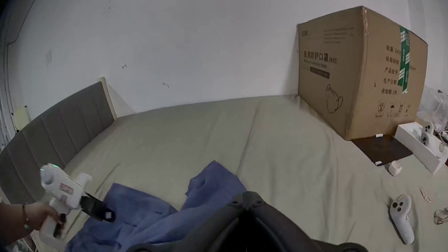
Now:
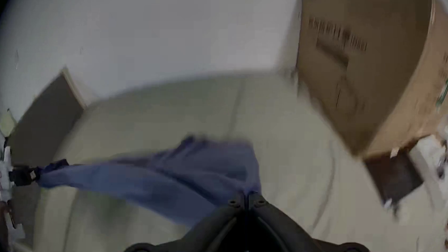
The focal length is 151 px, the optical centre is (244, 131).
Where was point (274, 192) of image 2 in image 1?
[291, 150]
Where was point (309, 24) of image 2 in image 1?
[303, 58]
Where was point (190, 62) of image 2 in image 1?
[217, 89]
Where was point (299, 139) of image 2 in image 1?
[303, 127]
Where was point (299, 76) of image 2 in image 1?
[300, 97]
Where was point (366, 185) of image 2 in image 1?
[356, 147]
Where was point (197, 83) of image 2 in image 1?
[225, 102]
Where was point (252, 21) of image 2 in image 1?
[264, 59]
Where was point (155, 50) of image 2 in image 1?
[191, 78]
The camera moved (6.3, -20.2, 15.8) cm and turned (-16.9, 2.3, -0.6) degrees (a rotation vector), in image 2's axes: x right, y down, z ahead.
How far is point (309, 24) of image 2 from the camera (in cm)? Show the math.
Same point in image 1: (303, 58)
Lens distortion: too large to triangulate
Depth by eye ≈ 49.9 cm
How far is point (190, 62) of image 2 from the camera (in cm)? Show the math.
Same point in image 1: (217, 89)
Lens distortion: too large to triangulate
Depth by eye ≈ 68.9 cm
